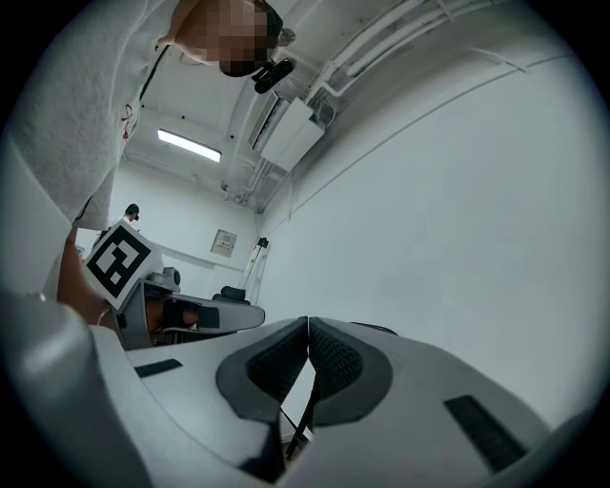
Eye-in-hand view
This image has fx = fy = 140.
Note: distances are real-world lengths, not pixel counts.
Measure the point at 295,312 to the point at 207,201, straight line. Roughly is fine.
=> ~3.4 m
please estimate depth for the point at 263,172
Roughly is fine.
=> ~2.5 m
Between the point at 206,233 and the point at 387,230, which is nearer the lens?
=> the point at 387,230
Relative to the camera, is the point at 429,165 farther off than the point at 207,201? (Y/N)
=> N
So how far away from us is the point at 313,224 in this picture? Roughly is fine.
=> ~1.4 m
Please report the distance between the lens and the point at 295,312. Roughly is fine.
=> ~1.2 m
So how far is the point at 429,165 from the point at 387,230? Roughly is fine.
=> ~0.4 m
